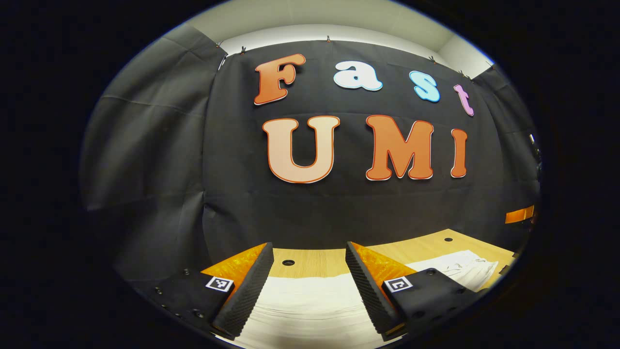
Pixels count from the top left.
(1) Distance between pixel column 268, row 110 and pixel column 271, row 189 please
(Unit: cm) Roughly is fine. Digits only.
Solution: 41
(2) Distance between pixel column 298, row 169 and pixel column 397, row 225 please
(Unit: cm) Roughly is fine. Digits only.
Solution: 56
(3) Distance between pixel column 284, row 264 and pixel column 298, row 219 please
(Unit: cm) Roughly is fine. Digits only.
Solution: 24
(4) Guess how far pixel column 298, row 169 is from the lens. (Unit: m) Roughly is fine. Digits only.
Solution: 0.65
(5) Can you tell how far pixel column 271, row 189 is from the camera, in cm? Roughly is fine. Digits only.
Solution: 67
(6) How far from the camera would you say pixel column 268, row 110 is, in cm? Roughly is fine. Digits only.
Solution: 63
